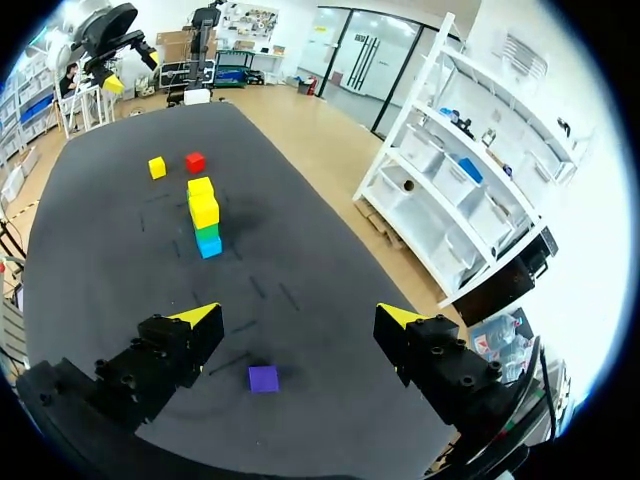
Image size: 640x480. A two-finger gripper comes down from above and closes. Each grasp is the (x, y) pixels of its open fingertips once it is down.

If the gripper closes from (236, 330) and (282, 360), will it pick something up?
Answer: No

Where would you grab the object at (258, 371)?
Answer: [[239, 379], [283, 377]]

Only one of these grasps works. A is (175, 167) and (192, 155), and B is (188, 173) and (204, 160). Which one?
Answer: B

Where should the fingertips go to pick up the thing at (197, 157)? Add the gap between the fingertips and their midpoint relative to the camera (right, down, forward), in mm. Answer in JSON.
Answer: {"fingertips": [[183, 174], [211, 161]], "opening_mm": 73, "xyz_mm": [-225, -136, 383]}

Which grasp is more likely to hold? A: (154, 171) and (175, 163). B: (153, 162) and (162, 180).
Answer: B

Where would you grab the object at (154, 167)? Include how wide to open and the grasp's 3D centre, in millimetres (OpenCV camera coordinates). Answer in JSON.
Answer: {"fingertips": [[146, 175], [168, 167]], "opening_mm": 53, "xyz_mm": [-307, -128, 344]}

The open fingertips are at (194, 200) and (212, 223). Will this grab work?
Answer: No

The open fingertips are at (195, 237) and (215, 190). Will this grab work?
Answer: Yes

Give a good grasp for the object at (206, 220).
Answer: [[183, 217], [222, 207]]

